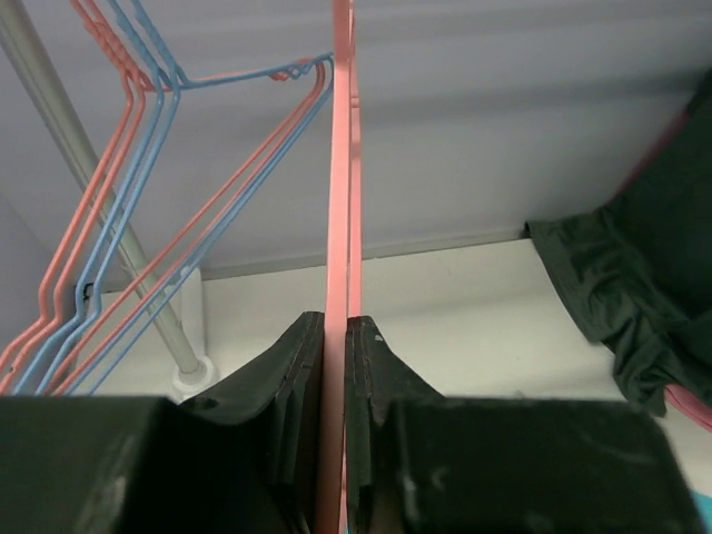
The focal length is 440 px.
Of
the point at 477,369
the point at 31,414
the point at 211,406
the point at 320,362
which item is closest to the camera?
the point at 31,414

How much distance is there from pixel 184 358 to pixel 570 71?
61.7 cm

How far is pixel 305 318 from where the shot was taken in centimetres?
13.4

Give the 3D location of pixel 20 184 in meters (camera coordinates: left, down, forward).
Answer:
(0.426, -0.115, 0.552)

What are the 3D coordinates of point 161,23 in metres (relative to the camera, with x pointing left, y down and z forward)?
(0.193, -0.254, 0.437)

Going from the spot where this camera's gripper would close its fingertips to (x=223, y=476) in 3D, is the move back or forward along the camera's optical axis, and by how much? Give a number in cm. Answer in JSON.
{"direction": "back", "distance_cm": 10.0}

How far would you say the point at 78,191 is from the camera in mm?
580

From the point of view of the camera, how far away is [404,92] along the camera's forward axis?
1.794 ft

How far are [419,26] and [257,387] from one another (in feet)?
1.687

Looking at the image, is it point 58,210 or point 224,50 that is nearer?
point 224,50

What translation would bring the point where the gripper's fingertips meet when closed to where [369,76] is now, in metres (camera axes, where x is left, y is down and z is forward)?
(-0.028, -0.255, 0.374)

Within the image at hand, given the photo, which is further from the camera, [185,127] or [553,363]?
[553,363]

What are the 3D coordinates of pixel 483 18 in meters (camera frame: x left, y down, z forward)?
(-0.152, -0.293, 0.495)

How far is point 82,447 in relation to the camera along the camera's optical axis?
0.031 metres

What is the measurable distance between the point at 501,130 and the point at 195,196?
44.3cm

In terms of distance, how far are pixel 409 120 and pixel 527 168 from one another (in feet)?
0.755

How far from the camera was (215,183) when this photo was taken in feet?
1.959

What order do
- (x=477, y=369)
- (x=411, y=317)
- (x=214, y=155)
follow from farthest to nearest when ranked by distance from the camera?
(x=411, y=317), (x=477, y=369), (x=214, y=155)

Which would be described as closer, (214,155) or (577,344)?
(214,155)

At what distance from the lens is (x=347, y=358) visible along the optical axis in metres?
0.113

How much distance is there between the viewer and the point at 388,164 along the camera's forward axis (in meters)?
0.628

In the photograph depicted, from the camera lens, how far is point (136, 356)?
62.0 centimetres

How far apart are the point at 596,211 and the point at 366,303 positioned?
46.4 cm

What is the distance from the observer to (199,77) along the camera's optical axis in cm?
48.4

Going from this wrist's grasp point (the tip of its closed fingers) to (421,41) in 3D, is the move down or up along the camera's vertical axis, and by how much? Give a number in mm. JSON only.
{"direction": "up", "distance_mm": 286}

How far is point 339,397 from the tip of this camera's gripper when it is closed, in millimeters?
38

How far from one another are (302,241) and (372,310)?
0.536 feet
